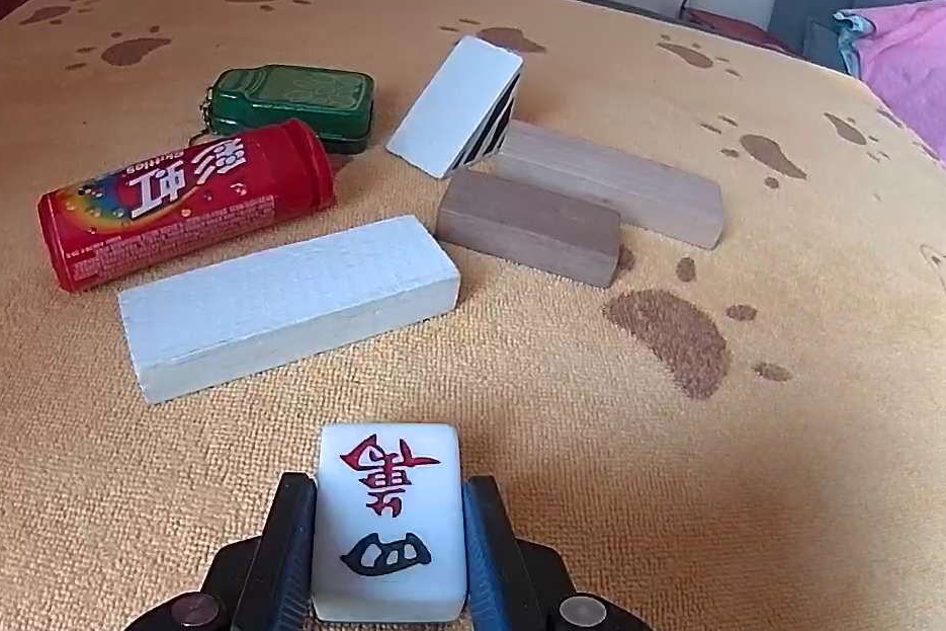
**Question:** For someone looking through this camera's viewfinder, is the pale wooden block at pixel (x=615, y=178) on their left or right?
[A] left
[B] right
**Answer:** B

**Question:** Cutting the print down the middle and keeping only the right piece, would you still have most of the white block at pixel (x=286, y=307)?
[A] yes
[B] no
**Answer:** B

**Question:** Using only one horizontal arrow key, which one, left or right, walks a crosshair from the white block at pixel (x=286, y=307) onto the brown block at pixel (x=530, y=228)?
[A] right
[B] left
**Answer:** A

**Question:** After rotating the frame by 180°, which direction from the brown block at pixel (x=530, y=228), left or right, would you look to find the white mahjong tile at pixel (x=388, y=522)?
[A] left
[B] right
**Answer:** B

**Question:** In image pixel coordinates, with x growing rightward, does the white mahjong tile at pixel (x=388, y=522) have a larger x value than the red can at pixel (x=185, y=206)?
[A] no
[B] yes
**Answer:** B

